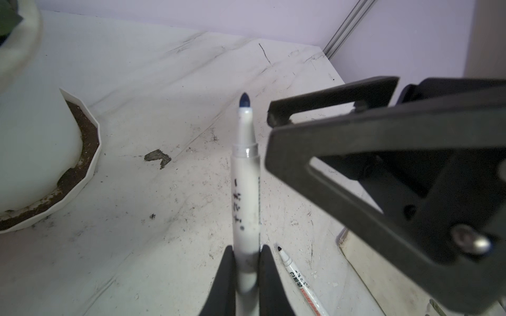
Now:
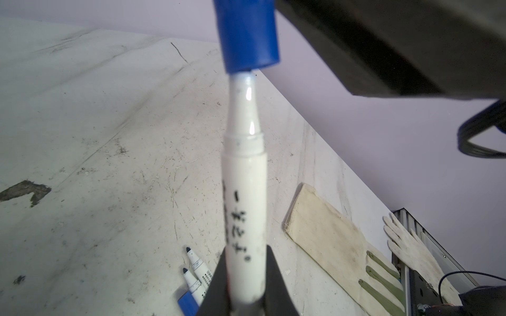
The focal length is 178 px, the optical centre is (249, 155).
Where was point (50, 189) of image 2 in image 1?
[170, 159]
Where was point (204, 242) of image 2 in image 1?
[265, 231]
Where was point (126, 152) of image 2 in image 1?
[217, 140]
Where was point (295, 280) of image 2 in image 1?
[341, 295]
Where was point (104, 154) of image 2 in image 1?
[203, 139]
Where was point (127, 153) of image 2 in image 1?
[218, 141]
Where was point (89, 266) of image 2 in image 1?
[189, 221]
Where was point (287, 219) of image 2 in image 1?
[342, 235]
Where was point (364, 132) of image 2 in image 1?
hidden
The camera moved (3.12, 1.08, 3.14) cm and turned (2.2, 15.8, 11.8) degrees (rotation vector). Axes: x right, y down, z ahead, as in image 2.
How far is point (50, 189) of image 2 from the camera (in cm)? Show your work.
Match in image 1: (170, 159)
Lens distortion: small
Corrected for the turn = (170, 159) rotated by (-2.2, -15.8, -11.8) degrees = (105, 192)
Shift in x = 105 - 50 = 55 px
Pixels from centre = 105 - 249 = -144 px
Depth = (focal length · move right - pixels from centre · move ahead) / shift = (178 · 3.12 - (-144) · 3.14) / 55 = (555.36 - (-452.16)) / 55 = 1007.52 / 55 = 18.3 cm
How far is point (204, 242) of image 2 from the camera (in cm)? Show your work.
Match in image 1: (265, 231)
Lens distortion: small, but non-square pixels can throw off triangulation
Estimated depth ≈ 22.3 cm
